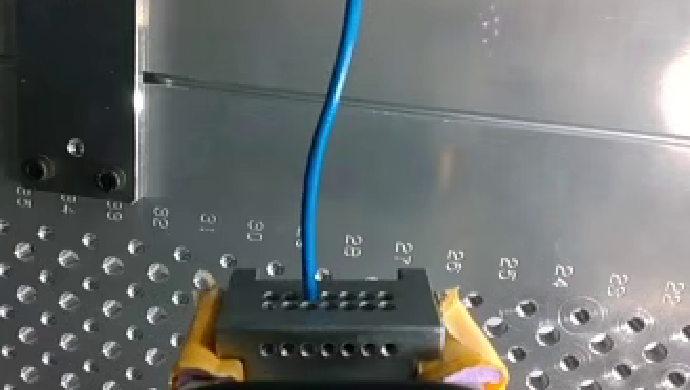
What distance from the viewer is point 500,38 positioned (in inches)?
8.85

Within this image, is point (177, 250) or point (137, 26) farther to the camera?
point (177, 250)

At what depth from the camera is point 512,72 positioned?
22.7cm

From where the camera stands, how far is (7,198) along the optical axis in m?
0.262

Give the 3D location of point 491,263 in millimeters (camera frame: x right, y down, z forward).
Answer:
(56, 26, 245)

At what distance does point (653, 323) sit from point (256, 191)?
0.523 ft

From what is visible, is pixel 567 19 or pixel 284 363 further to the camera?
pixel 567 19

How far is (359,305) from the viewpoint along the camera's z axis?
11.2cm

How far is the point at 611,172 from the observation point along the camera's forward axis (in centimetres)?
23.2

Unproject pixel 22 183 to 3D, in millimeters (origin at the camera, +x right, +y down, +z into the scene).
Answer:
(-132, -5, 255)

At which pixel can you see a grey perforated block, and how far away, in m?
(374, 307), 0.112 m

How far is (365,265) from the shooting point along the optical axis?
25.1cm

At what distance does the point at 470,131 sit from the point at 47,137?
0.542 feet

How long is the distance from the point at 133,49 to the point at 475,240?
14.7cm

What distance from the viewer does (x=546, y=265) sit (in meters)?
0.242

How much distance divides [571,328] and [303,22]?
0.154 metres

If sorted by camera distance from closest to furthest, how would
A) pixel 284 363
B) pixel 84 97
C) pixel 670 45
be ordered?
pixel 284 363, pixel 670 45, pixel 84 97

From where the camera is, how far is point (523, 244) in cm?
24.1
